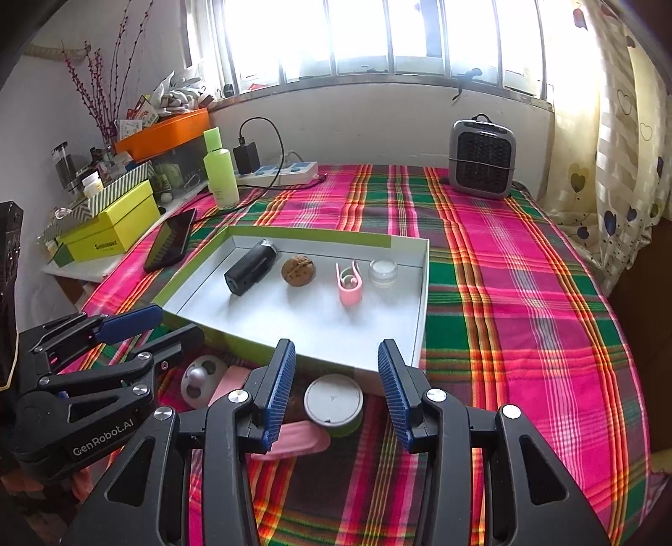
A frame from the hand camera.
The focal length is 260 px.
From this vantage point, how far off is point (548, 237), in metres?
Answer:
~0.282 metres.
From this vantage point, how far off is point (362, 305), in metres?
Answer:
~0.229 metres.
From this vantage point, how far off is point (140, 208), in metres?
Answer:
~0.418 metres.
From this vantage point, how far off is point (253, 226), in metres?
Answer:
~0.292 metres.
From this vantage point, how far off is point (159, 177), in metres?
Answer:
~0.526 metres.
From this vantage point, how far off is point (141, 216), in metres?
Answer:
~0.425 metres.
